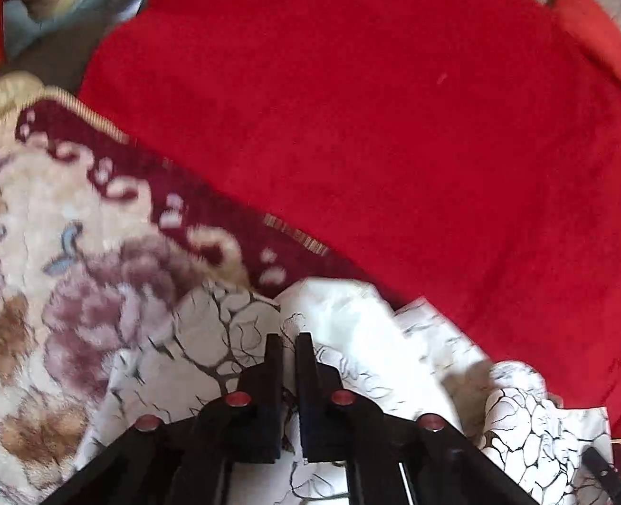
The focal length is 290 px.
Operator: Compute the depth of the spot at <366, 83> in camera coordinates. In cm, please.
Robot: It's about 29.0 centimetres away.
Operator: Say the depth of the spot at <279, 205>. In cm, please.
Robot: It's 29.8 centimetres away.
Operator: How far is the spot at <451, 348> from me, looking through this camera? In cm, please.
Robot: Around 22.1 centimetres.
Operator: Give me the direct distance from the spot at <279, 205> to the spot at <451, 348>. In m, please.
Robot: About 0.215 metres.
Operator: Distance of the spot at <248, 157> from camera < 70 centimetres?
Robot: Yes.
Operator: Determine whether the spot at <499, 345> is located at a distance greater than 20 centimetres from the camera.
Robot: Yes.
